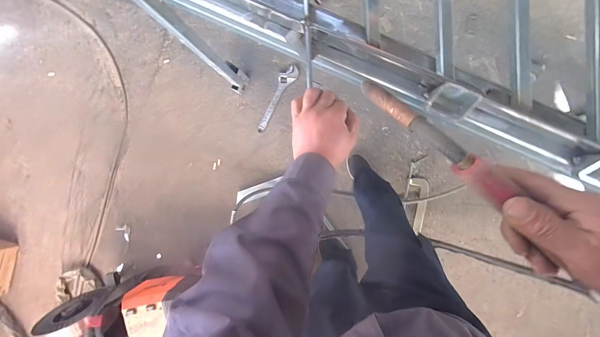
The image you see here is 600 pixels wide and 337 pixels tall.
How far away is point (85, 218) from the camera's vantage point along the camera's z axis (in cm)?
146.4

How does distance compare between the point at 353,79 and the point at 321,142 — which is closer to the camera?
the point at 321,142

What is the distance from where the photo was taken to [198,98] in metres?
1.37

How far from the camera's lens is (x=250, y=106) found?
4.476 ft

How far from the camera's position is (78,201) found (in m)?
1.46

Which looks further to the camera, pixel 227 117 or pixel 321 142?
pixel 227 117

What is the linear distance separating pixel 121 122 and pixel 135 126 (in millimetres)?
101

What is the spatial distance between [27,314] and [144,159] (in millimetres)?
1131

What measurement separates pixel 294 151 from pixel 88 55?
1.64 metres

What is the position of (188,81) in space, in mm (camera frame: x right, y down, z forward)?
(-565, -442, 1370)

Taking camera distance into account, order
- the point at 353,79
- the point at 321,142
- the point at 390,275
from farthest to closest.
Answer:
the point at 390,275, the point at 353,79, the point at 321,142

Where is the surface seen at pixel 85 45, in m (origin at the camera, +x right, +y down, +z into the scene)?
(-1.167, -0.671, 1.465)

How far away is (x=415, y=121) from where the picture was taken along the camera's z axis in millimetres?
241

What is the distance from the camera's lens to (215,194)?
4.574ft

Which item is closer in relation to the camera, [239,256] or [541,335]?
[239,256]

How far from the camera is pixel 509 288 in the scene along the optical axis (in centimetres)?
130.6

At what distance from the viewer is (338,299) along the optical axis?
663mm

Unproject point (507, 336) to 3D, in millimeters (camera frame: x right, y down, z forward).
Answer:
(1027, 831, 1332)

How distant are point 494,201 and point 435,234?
1.21 m

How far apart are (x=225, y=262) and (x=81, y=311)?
1288 millimetres

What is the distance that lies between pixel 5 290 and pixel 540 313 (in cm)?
280.5

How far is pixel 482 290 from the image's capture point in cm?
132.1

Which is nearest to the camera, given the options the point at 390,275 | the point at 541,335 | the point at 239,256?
the point at 239,256
